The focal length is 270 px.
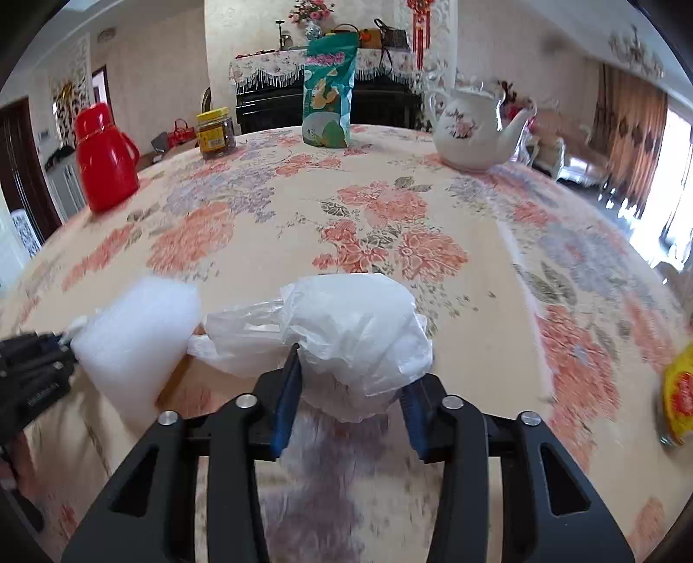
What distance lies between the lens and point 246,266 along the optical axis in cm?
22.3

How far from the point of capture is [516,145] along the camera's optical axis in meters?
0.33

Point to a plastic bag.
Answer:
(346, 338)

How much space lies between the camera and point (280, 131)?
626mm

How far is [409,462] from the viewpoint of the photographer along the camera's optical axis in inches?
4.42

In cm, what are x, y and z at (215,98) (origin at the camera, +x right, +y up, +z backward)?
(-121.2, 171.7, -176.3)

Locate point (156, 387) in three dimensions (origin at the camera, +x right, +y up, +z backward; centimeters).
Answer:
(-10.4, -5.5, -10.9)

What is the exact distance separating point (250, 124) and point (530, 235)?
212.5 centimetres

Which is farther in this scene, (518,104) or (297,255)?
(518,104)

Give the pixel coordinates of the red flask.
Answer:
[103,156]

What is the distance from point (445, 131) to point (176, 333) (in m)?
0.45

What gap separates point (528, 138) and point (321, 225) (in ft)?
10.72

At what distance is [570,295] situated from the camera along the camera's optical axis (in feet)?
0.63

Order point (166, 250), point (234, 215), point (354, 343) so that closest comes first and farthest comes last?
point (354, 343) → point (166, 250) → point (234, 215)

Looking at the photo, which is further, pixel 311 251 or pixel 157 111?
pixel 157 111

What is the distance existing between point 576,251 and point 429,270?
0.726ft

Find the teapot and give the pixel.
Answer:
(471,130)

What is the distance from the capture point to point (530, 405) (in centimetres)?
12.6

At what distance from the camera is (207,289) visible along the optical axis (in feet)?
0.67

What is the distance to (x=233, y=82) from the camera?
1507mm
